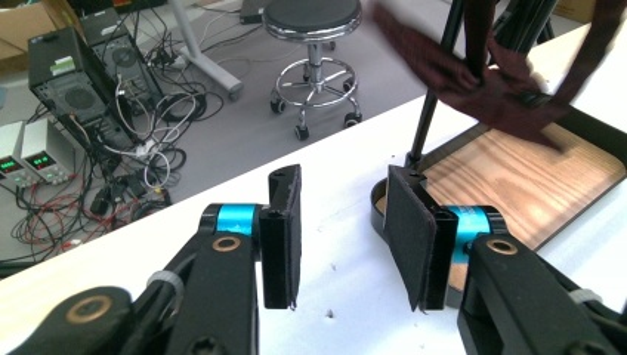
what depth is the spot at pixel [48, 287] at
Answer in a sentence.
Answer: It's 256 mm away.
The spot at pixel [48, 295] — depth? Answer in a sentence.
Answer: It's roughly 252 mm from the lens.
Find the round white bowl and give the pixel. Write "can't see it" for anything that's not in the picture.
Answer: can't see it
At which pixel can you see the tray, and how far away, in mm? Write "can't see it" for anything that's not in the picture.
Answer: [518, 178], 253 mm
